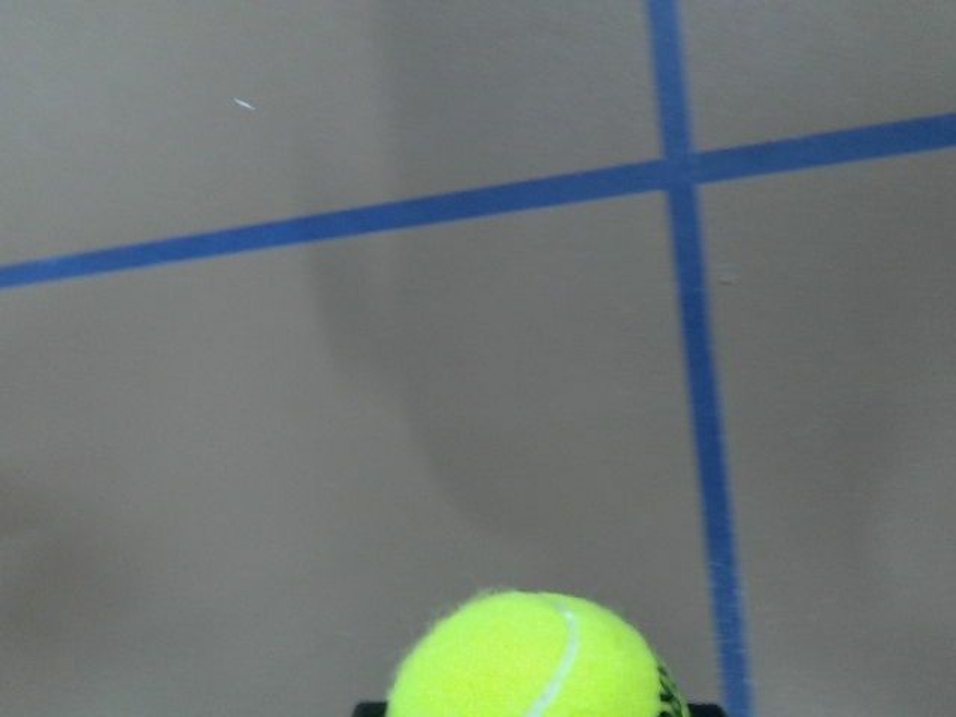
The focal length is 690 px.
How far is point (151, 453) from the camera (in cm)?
32.7
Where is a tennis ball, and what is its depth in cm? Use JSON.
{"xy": [513, 653], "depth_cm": 13.5}
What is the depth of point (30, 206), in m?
0.33
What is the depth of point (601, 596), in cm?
28.6
